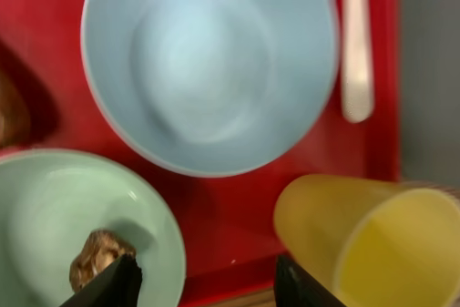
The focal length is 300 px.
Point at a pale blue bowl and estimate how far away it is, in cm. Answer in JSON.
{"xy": [211, 69], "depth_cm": 18.2}
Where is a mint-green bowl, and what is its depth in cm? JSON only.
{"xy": [7, 224], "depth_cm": 16.0}
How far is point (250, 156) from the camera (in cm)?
16.3
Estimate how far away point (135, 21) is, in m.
0.163
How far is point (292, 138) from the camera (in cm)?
15.4
